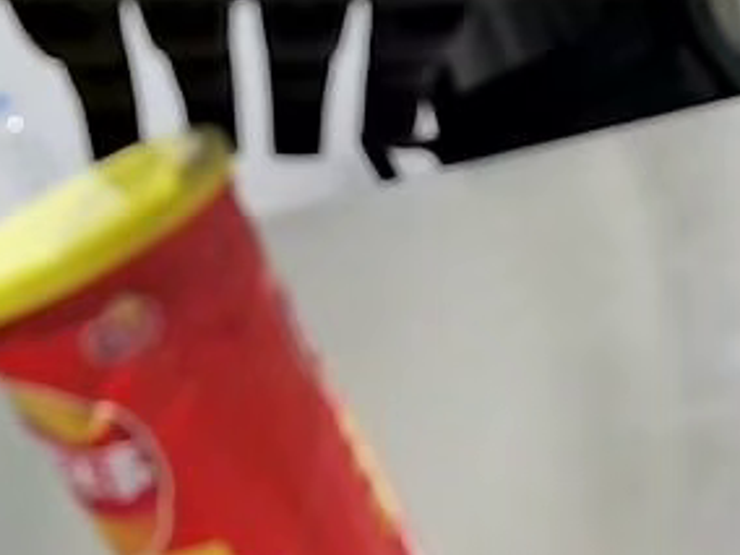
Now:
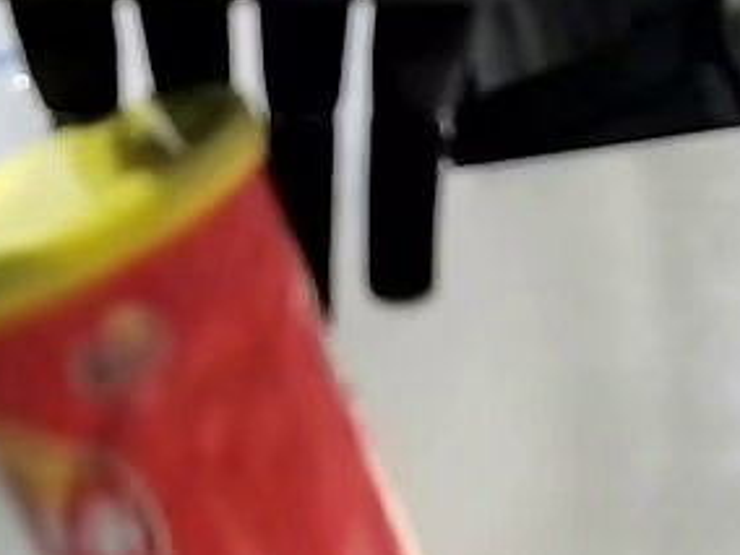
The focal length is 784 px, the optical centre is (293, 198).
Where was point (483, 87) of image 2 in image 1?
[464, 84]
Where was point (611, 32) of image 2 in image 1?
[581, 21]
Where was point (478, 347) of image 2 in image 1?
[465, 331]
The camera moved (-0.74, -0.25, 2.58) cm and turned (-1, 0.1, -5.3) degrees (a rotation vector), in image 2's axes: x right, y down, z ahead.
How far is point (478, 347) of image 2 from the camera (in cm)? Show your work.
Match in image 1: (465, 331)
Lens distortion: small
With the camera's turn undone = (465, 331) rotated by (1, -0.1, 5.3) degrees = (451, 332)
Parallax in x = 451 - 478 = -27 px
Pixels from centre = 451 - 293 = 158 px
Depth = (focal length · move right - pixels from centre · move ahead) / parallax = (784 · (-0.74) - 158 · 2.58) / (-27) = (-580.16 - 407.64) / (-27) = -987.8 / (-27) = 36.6 cm
